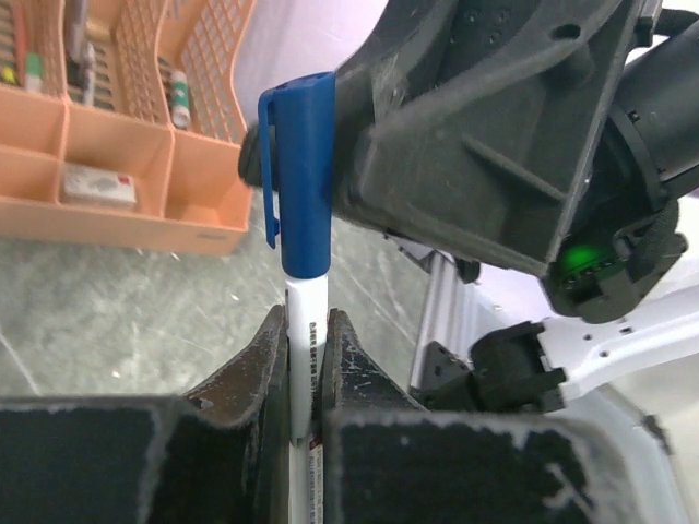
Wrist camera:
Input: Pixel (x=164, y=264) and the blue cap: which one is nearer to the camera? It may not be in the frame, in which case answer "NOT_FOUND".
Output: the blue cap
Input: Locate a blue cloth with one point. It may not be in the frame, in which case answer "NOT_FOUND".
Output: NOT_FOUND
